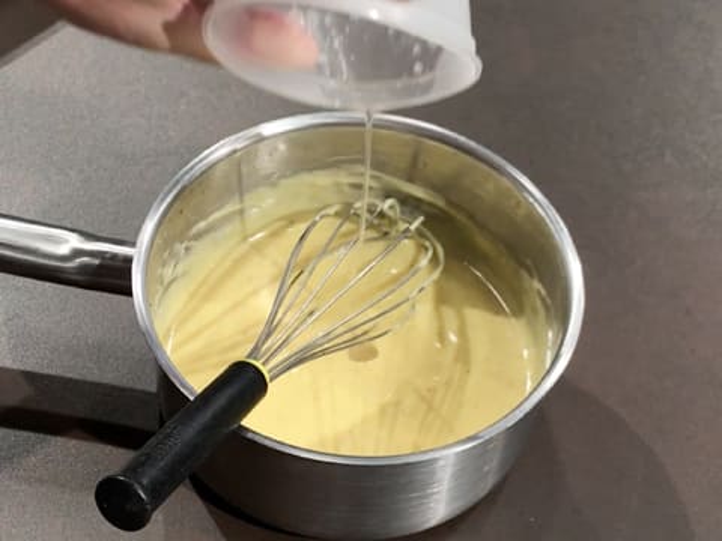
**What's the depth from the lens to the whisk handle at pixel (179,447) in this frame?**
About 53.2 cm

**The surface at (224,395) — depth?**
About 55.3 cm

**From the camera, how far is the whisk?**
About 66.1 cm

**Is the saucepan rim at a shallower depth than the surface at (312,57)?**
No

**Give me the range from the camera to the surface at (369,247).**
About 73.1 cm

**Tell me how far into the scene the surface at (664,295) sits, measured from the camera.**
About 71.4 cm

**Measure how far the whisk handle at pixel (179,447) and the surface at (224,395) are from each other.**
About 3.0 cm

